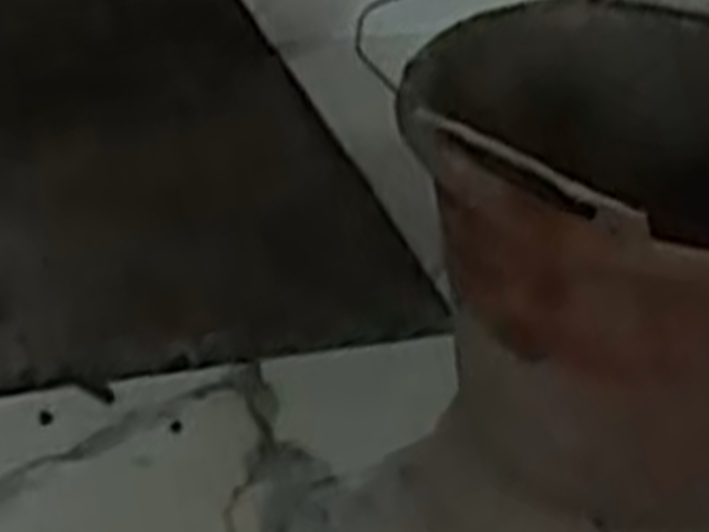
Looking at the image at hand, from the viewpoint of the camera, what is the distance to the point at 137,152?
4.017ft

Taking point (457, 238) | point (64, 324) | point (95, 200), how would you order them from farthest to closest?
point (95, 200) → point (64, 324) → point (457, 238)

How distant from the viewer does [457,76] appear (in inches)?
33.32

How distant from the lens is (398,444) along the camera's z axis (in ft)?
2.909

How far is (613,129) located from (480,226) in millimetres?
142

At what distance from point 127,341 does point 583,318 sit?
1.283 feet

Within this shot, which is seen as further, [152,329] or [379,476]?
[152,329]

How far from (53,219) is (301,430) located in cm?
34.5

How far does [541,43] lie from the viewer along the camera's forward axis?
875 mm

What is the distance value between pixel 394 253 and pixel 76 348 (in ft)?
0.739

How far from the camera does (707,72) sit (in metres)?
0.882

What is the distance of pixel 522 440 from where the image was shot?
32.49 inches

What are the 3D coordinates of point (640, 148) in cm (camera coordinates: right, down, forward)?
(15.4, -6.4, 86.4)

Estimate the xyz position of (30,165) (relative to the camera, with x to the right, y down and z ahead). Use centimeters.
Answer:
(-23.6, -7.3, 117.8)

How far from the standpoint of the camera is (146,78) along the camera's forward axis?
1300mm

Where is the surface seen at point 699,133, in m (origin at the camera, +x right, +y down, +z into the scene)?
(0.187, -0.072, 0.865)

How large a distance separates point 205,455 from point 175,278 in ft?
0.722

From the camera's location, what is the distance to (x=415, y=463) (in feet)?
2.810

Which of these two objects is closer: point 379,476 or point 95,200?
point 379,476

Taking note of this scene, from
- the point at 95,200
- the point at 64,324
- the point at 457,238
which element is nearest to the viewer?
the point at 457,238

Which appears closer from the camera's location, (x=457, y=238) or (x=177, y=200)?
(x=457, y=238)

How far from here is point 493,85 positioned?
0.858 metres

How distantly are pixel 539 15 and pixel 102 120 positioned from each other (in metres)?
0.464
